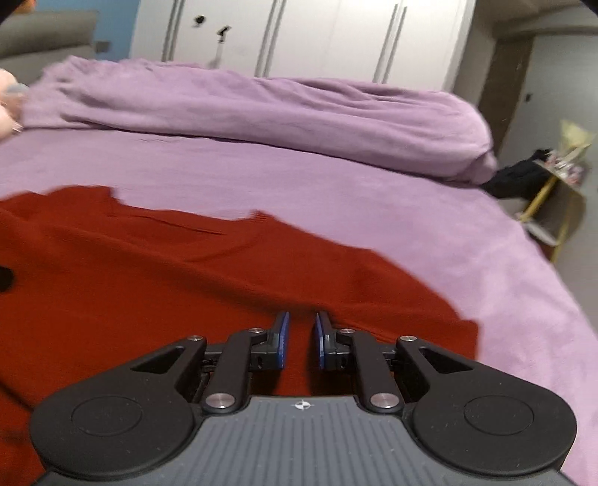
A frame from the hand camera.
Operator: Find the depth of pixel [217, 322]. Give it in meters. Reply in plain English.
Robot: Depth: 0.145 meters.
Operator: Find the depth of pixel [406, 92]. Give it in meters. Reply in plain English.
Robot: Depth: 0.613 meters.
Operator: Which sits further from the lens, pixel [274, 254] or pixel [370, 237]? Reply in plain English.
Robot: Pixel [370, 237] lies farther out.
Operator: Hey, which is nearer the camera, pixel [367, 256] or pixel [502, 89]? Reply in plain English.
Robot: Pixel [367, 256] is closest.
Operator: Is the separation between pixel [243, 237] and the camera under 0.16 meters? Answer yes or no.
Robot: no
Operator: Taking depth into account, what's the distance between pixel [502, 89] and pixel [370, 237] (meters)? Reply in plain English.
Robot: Close to 3.276 meters.
